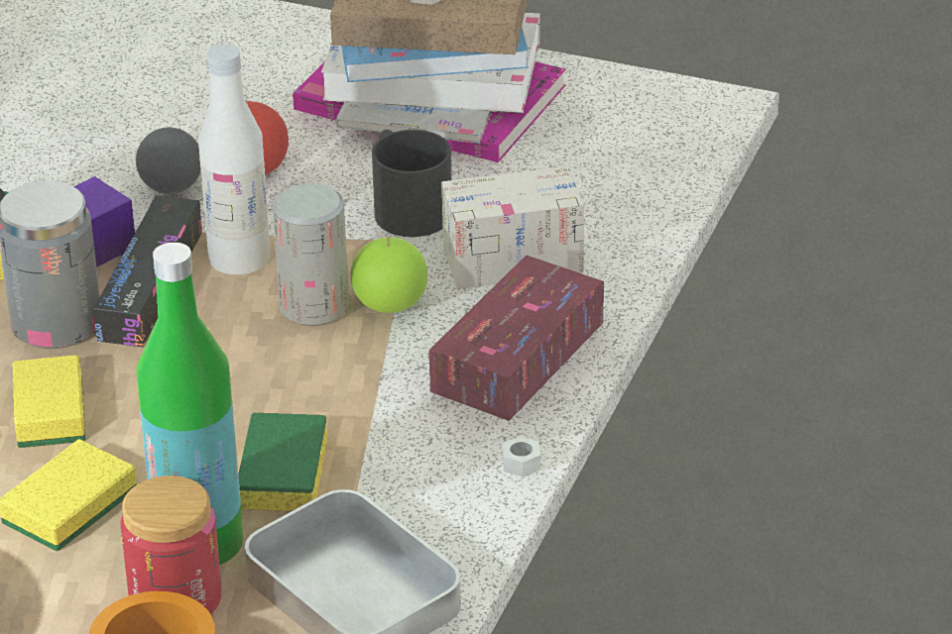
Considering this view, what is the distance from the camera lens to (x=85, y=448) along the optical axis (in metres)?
2.61

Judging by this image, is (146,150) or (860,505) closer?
(146,150)

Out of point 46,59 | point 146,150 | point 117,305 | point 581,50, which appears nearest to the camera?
point 117,305

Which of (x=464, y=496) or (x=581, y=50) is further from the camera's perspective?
(x=581, y=50)

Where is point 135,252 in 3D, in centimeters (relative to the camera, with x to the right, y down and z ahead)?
(-32.3, -6.2, 282.8)

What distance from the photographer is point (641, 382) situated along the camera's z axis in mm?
3973

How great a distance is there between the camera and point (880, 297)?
4118mm

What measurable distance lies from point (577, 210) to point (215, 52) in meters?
0.37

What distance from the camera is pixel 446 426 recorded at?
8.761 feet

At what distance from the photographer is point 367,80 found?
3.02 m

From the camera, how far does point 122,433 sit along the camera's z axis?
8.756ft

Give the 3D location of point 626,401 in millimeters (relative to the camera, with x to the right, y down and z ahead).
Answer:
(198, 112, 3940)

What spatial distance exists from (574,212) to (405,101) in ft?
1.02

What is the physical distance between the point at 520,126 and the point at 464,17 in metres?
0.13

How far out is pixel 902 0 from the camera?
476.2 cm

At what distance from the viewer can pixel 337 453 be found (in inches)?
103.99

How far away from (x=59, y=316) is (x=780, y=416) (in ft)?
4.63
